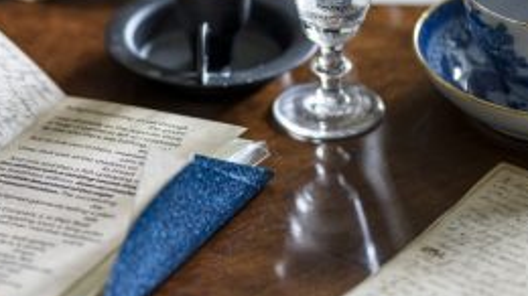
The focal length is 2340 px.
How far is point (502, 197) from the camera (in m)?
1.074
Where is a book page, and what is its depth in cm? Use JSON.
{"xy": [45, 203], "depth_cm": 106.9}
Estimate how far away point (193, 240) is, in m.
1.055
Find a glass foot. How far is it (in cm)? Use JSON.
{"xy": [327, 112], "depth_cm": 114.7}
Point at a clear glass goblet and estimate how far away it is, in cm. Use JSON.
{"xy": [332, 23], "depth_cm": 111.1}
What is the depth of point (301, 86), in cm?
117.2
